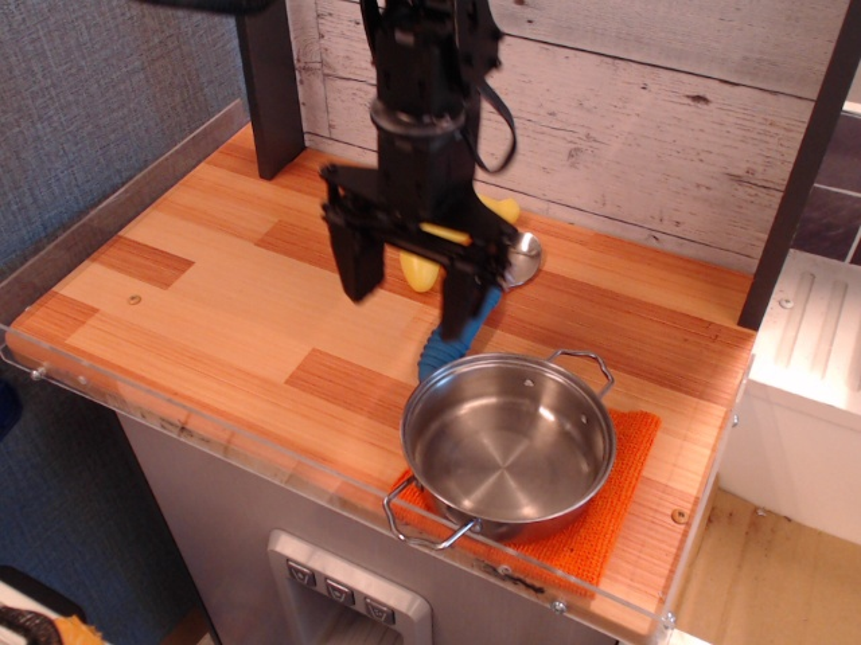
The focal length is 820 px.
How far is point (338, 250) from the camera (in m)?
0.397
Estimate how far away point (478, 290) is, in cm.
37.1
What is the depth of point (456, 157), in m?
0.360
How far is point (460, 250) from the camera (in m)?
0.372
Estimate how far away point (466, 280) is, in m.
0.365
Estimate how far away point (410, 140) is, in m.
0.330
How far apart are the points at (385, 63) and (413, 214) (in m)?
0.067
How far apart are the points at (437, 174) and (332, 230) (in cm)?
6.8
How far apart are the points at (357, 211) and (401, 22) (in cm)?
9.8
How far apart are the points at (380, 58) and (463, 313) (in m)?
0.120
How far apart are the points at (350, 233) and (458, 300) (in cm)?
6.1
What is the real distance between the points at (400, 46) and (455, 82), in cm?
2.7
